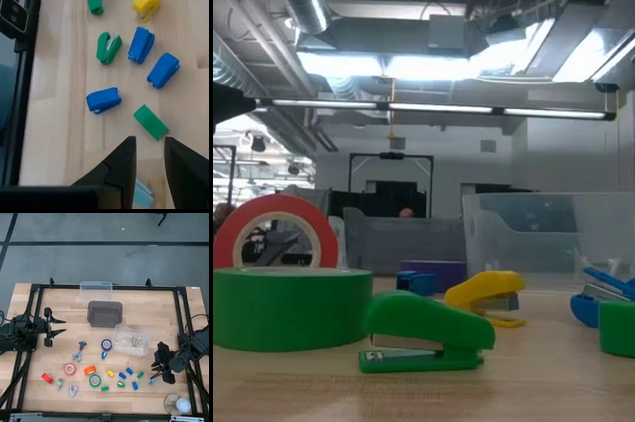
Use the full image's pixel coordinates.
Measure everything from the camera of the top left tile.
Distance, please: fingertips to the green stapler located at (152, 121). Roughly is fine. roughly 102 millimetres
